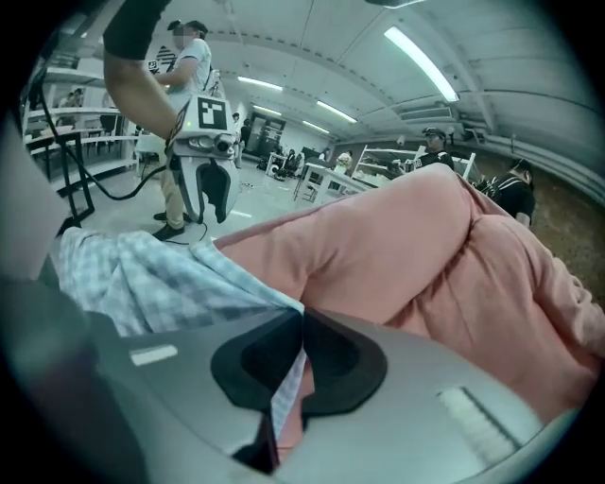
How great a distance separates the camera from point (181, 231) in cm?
100.2

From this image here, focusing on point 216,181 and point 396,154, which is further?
point 396,154

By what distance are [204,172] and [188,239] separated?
1.079 metres

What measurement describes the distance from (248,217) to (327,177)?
1055 millimetres

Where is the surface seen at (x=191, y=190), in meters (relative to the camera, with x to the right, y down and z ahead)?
(-0.168, -0.070, 0.172)

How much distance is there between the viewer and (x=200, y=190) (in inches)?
7.21

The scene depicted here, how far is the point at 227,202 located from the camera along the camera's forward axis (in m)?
0.217

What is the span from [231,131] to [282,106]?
6.409 metres

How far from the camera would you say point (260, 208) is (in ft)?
6.470

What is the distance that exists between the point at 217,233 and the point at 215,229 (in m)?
0.068

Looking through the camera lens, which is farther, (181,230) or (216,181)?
(181,230)

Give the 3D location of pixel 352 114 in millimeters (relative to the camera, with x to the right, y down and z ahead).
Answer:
(1407, -3706, 3387)

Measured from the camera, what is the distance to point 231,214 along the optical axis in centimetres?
154.4

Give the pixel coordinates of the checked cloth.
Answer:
[160, 278]

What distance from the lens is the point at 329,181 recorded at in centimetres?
104.3

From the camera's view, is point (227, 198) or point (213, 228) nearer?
point (227, 198)

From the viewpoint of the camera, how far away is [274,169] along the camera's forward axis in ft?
14.129

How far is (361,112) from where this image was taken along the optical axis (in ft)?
9.872
